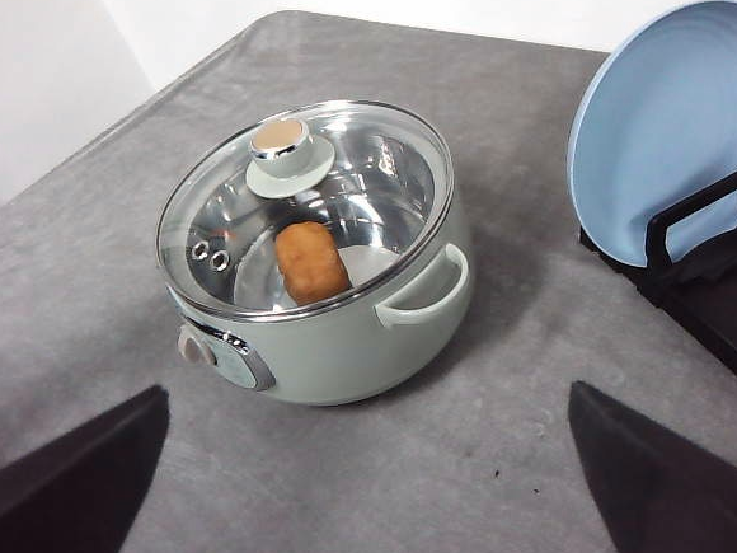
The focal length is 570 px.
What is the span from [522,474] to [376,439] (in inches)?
4.38

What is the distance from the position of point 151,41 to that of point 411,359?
1347 mm

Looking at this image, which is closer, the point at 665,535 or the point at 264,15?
the point at 665,535

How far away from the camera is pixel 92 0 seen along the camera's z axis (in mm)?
1396

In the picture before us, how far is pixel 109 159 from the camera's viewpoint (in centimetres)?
82.8

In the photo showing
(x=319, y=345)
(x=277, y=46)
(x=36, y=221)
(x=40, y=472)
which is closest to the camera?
(x=40, y=472)

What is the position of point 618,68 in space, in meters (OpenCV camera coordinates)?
(0.176, -0.147, 0.403)

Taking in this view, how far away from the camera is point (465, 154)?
648 mm

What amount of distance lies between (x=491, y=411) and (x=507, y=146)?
322 mm

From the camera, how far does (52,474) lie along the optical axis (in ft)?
0.268

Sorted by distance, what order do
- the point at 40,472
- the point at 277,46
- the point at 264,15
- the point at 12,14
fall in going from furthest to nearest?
the point at 12,14, the point at 264,15, the point at 277,46, the point at 40,472

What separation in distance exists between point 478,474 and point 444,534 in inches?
1.86

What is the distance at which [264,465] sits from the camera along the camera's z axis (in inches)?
18.12

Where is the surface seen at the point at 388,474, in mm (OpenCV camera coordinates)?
(15, 146, 429)

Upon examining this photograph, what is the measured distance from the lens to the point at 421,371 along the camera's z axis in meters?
0.480

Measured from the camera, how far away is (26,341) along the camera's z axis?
2.044 ft

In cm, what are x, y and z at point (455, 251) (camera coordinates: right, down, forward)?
(6.1, -1.8, 39.8)

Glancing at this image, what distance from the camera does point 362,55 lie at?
853 millimetres

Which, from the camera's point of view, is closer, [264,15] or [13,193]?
[264,15]

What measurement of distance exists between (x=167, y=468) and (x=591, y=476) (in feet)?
1.449

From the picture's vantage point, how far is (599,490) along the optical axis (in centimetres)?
10.6

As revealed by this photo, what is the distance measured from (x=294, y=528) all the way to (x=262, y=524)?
0.026m

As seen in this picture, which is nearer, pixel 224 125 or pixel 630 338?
pixel 630 338
